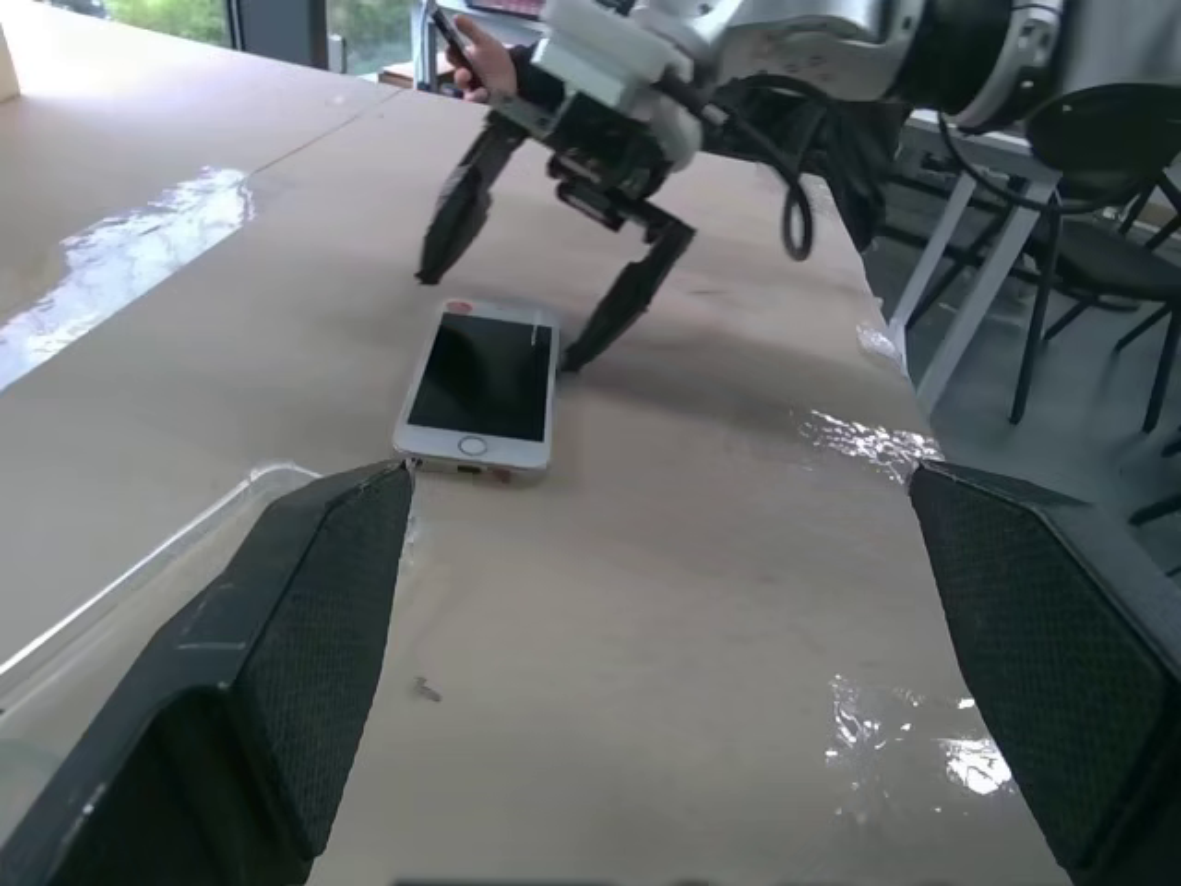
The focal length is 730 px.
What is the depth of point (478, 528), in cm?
23.2
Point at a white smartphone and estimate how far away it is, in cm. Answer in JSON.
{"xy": [477, 410], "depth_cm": 27.1}
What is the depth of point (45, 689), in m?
0.17
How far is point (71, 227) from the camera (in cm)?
33.4
